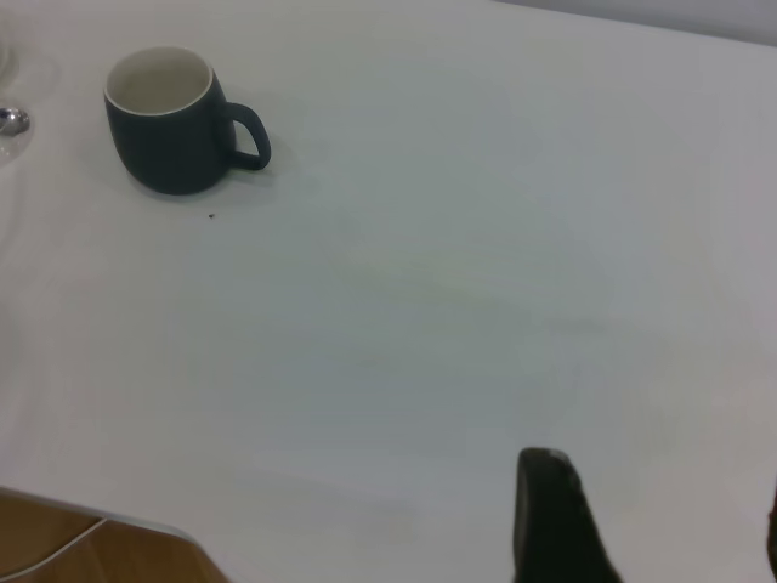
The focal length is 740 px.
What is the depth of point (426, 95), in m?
0.647
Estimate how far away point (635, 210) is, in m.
0.578
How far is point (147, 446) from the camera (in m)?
0.484
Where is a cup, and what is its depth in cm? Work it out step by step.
Position in the image: (165, 122)
Edge pixels: (114, 142), (225, 101)
Size in the image = sqrt((225 - 114)^2 + (142 - 101)^2) = 118 px
True size: about 9.1 cm
Distance = focal length * true size / size in the image = 740 * 9.1 / 118 = 57.1 cm
